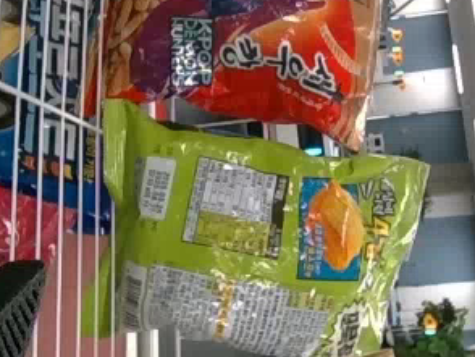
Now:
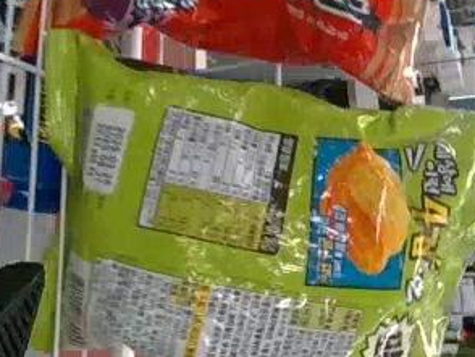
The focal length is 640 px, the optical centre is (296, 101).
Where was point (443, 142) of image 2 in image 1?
[385, 179]
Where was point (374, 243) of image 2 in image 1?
[341, 248]
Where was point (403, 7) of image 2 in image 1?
[357, 85]
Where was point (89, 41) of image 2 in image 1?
[136, 108]
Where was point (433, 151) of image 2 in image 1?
[379, 185]
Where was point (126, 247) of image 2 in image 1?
[174, 256]
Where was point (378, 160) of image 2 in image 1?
[343, 192]
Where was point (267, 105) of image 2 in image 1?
[267, 155]
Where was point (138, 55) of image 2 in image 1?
[154, 113]
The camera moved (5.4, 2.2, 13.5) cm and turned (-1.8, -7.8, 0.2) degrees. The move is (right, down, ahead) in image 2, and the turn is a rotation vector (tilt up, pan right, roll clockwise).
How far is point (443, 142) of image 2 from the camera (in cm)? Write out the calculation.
Same point in image 1: (385, 179)
Lens distortion: small
Without the rotation = (385, 179) rotated by (1.8, 7.8, -0.2) degrees = (476, 160)
Parallax in x = 476 - 443 = 33 px
Pixels from centre = 476 - 296 = 180 px
Depth = (focal length * move right - pixels from centre * move ahead) / parallax = (640 * 5.4 - 180 * 13.5) / 33 = (3456 - 2430) / 33 = 1026 / 33 = 31.1 cm
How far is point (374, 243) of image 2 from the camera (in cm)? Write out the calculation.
Same point in image 1: (341, 248)
Lens distortion: small
Without the rotation = (341, 248) rotated by (1.8, 7.8, -0.2) degrees = (430, 229)
Parallax in x = 430 - 374 = 56 px
Pixels from centre = 430 - 296 = 134 px
Depth = (focal length * move right - pixels from centre * move ahead) / parallax = (640 * 5.4 - 134 * 13.5) / 56 = (3456 - 1809) / 56 = 1647 / 56 = 29.4 cm
